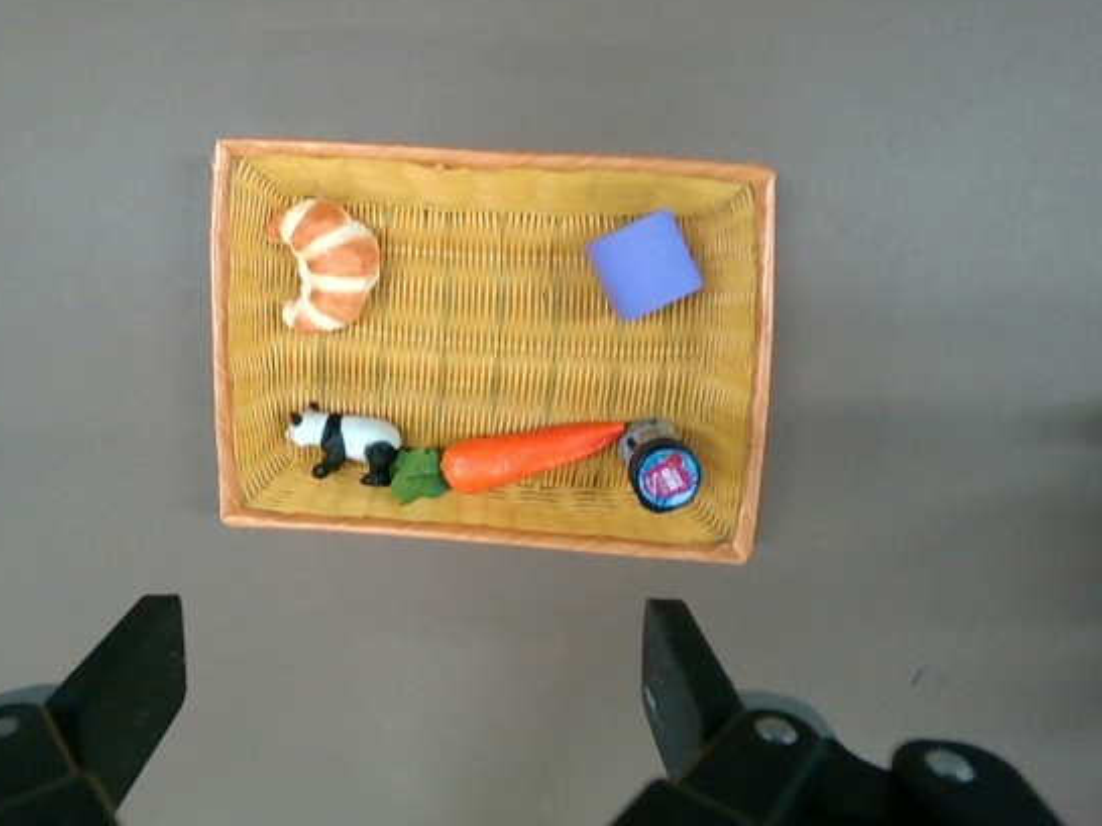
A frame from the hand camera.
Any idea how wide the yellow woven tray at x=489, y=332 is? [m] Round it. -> 0.28
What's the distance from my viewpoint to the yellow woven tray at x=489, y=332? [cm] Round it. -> 62
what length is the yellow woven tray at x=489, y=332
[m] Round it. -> 0.40
